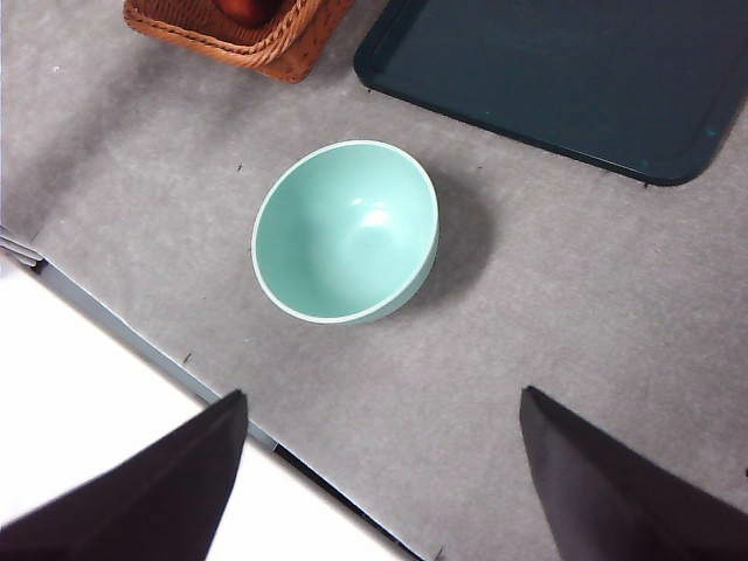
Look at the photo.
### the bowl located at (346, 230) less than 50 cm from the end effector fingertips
Yes.

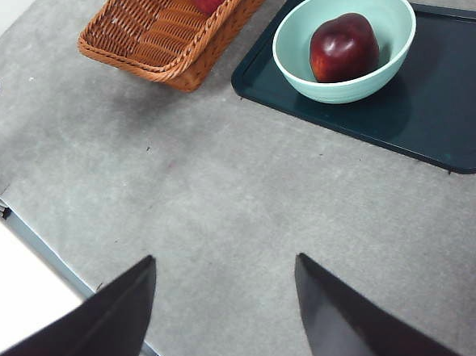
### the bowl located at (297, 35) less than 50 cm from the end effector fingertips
Yes.

